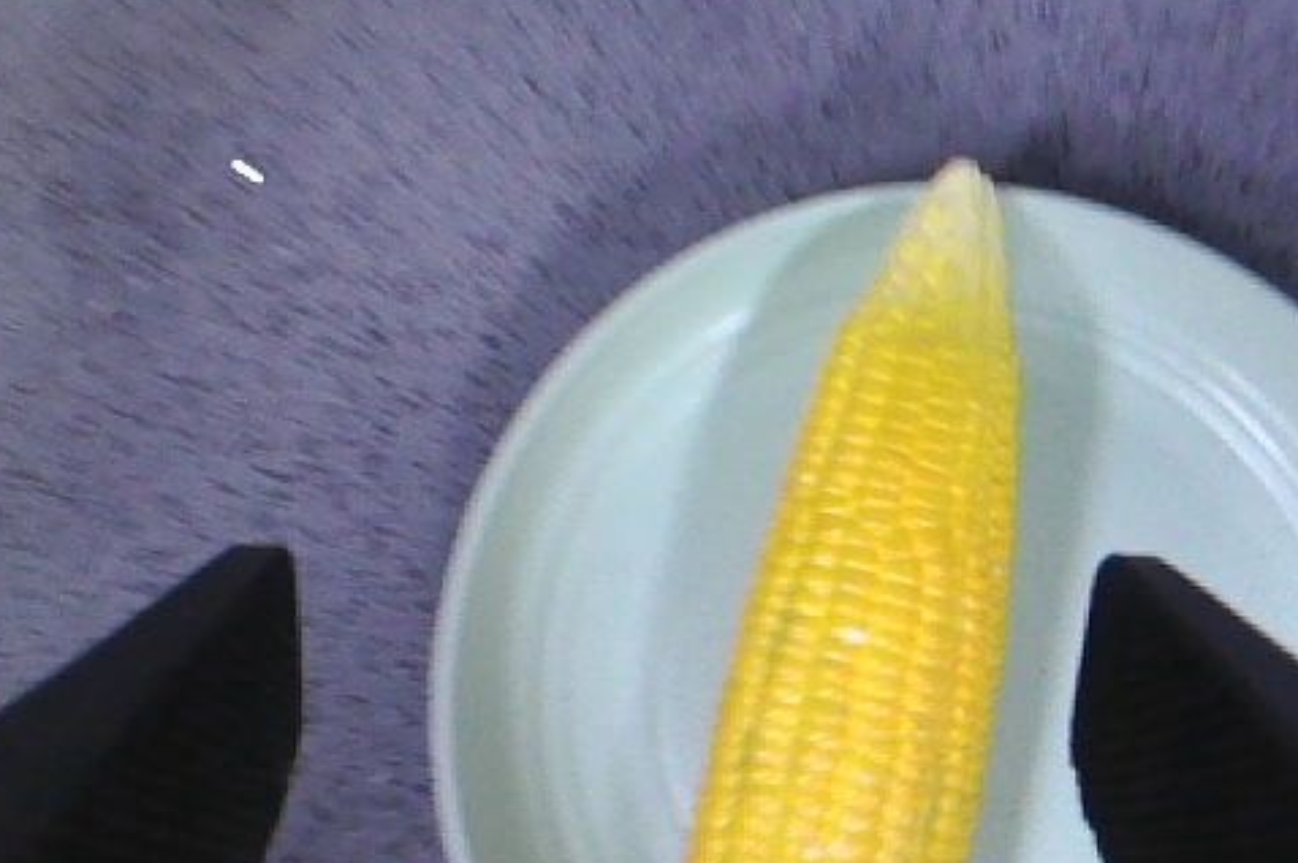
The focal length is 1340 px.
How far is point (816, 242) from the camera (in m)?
0.269
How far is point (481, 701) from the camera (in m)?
0.266
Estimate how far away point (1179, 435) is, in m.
0.266
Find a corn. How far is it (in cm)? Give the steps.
Pixel: (837, 815)
Opposite edges: (759, 571), (1005, 627)
Apparent span = √((1005 − 759)² + (627 − 571)²) = 252 px
Physical span ≈ 4.4 cm
Depth = focal length × physical span / apparent span = 1340 × 4.4 / 252 = 23.4 cm
